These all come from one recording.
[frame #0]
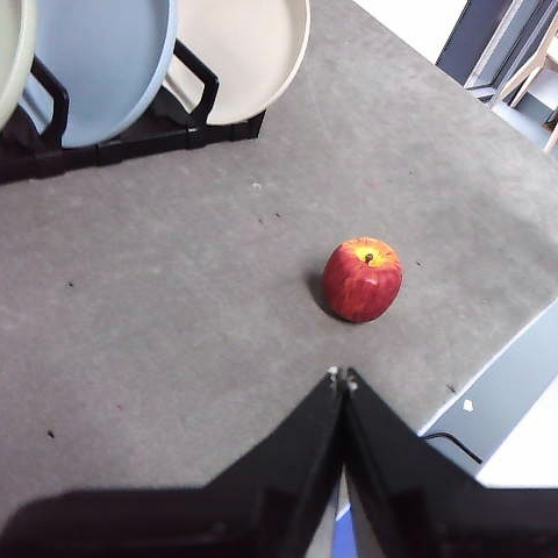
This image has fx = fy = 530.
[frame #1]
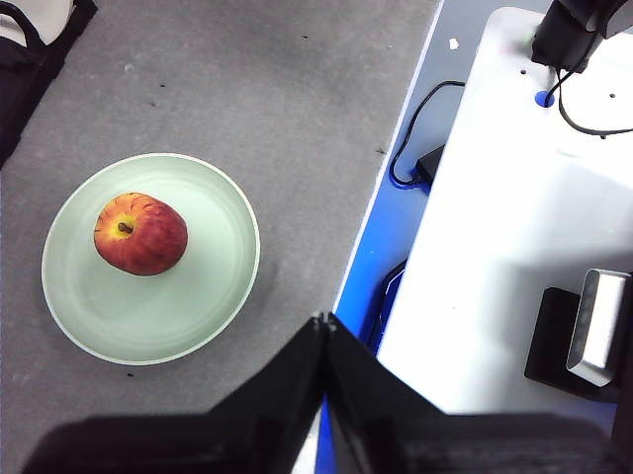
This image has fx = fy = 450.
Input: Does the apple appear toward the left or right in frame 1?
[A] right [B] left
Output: [B] left
